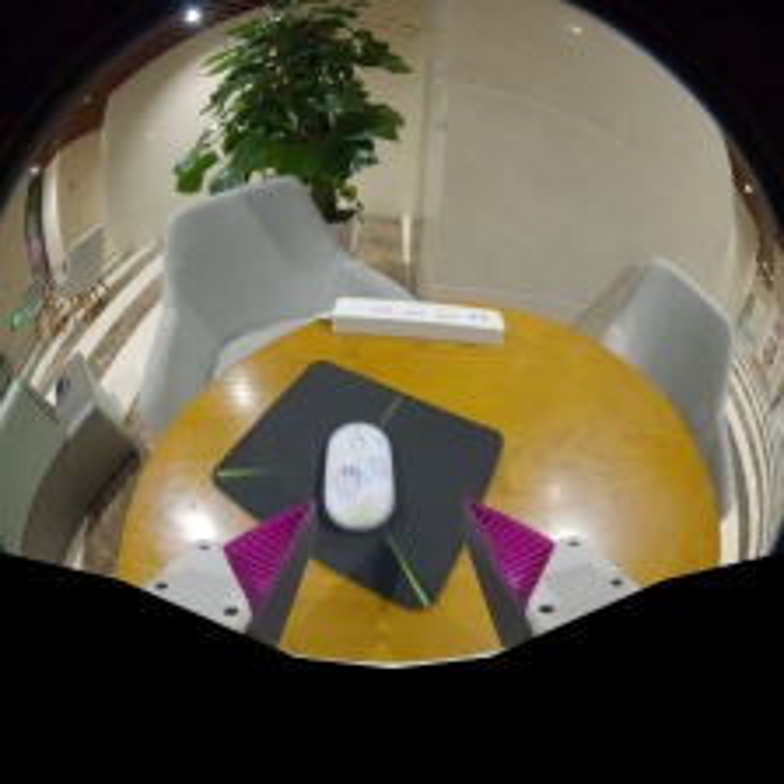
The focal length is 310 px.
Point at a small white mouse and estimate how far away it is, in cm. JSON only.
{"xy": [358, 470], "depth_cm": 25.5}
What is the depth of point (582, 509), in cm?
25.5
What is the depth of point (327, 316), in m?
0.425
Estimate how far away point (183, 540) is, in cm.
21.7
